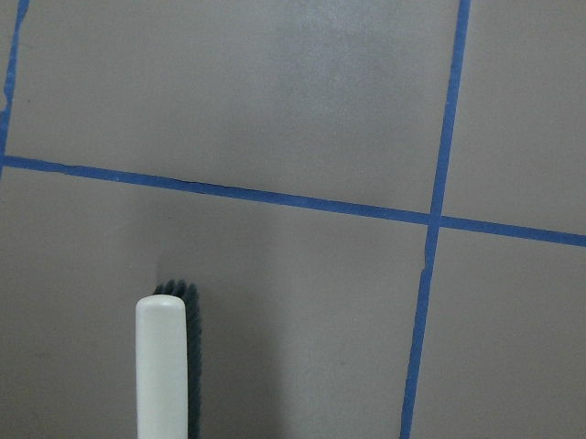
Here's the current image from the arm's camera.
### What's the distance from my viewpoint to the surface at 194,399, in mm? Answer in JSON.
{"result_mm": 381}

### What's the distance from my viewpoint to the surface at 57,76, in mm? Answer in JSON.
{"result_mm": 388}

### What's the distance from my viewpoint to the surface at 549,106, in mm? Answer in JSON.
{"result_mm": 379}

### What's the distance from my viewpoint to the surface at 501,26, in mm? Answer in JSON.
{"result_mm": 381}

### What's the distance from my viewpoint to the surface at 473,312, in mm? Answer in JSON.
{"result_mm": 379}

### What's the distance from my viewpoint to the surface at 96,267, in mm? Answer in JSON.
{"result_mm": 385}

